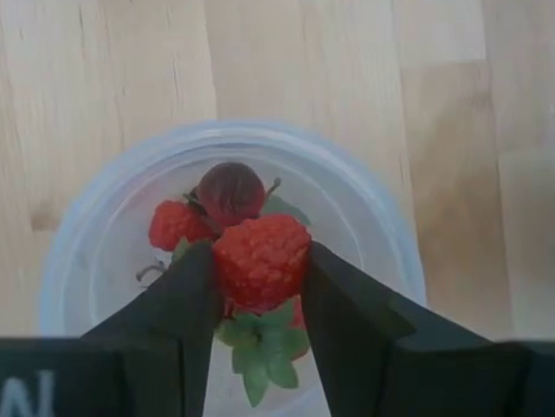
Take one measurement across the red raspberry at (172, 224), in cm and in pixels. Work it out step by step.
True span ≈ 2.1 cm
Opposite edges: (149, 231), (200, 216)
Span in the image = √((200 − 149)² + (231 − 216)²) = 53 px
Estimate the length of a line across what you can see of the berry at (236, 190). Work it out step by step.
True span ≈ 2.4 cm
Opposite edges: (201, 204), (261, 181)
Span in the image = √((261 − 201)² + (204 − 181)²) = 64 px
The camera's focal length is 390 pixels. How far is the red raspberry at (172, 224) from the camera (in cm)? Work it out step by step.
Depth = focal length × true span ÷ span in the image = 390 × 2.1 ÷ 53 = 15.5 cm
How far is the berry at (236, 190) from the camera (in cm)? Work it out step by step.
Depth = focal length × true span ÷ span in the image = 390 × 2.4 ÷ 64 = 14.6 cm
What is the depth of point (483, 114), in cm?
19.7
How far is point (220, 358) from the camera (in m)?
0.188
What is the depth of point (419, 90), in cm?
19.4
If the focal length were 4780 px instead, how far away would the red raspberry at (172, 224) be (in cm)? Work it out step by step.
Depth = focal length × true span ÷ span in the image = 4780 × 2.1 ÷ 53 = 189.4 cm
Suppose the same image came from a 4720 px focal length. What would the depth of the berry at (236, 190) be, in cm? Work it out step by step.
Depth = focal length × true span ÷ span in the image = 4720 × 2.4 ÷ 64 = 177.0 cm
